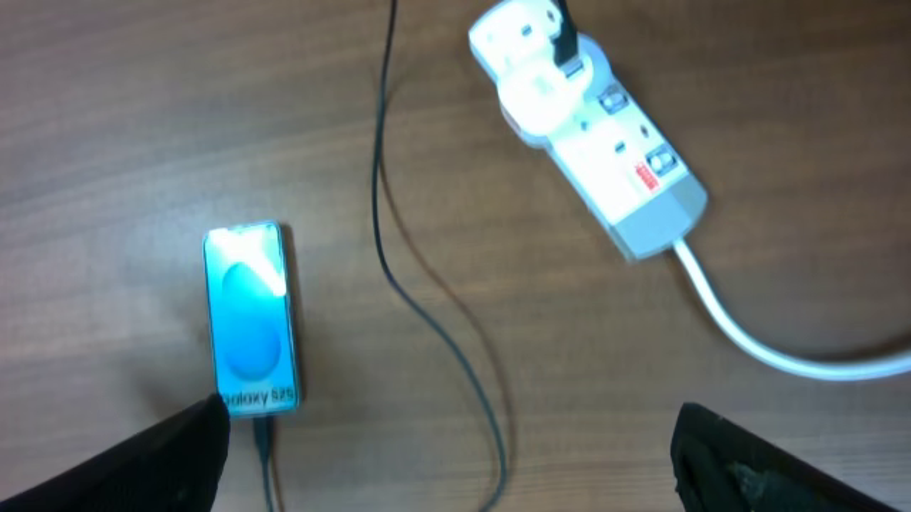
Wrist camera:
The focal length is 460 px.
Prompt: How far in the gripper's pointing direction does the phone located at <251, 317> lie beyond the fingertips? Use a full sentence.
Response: In the pointing direction, the distance still to close between the jaws and the phone located at <251, 317> is 23.6 cm.

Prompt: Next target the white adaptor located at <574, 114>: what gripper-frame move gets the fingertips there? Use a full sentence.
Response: For the tool tip to get to the white adaptor located at <574, 114>, move it 7.8 cm right, 3.0 cm up and 23.6 cm forward.

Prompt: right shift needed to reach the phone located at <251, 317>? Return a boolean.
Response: False

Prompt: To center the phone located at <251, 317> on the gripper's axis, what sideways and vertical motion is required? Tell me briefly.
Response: The gripper should go 15.8 cm left and 12.4 cm down.

